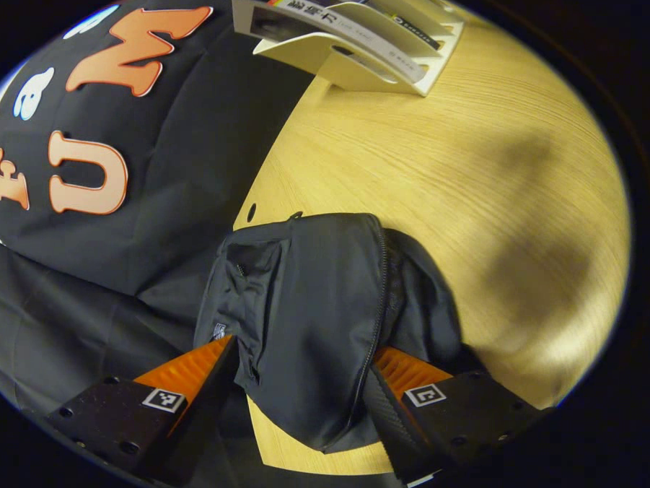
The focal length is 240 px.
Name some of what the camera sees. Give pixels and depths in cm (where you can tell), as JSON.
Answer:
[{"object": "schoolbag", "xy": [313, 306]}, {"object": "tabletop", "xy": [472, 198], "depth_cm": 14.4}]

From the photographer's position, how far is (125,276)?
65.6 cm

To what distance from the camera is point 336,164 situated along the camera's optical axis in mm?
306

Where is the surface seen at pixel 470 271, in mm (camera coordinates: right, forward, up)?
(101, 135, -20)

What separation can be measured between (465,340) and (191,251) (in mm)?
843

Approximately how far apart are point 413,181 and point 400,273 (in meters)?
0.099

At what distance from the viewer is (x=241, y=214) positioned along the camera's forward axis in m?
0.691

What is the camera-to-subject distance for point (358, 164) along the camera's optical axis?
26.7cm

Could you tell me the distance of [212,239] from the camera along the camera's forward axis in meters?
0.740

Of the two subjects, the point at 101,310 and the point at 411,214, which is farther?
the point at 101,310

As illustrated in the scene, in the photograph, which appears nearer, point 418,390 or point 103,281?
point 418,390

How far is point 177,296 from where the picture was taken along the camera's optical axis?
79.2 centimetres

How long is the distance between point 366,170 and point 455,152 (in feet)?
0.374

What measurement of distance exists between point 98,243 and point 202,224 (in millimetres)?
427

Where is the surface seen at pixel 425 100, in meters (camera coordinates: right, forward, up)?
(0.120, 0.191, 0.176)

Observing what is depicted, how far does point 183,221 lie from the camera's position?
646 millimetres

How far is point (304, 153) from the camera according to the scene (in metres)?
0.408
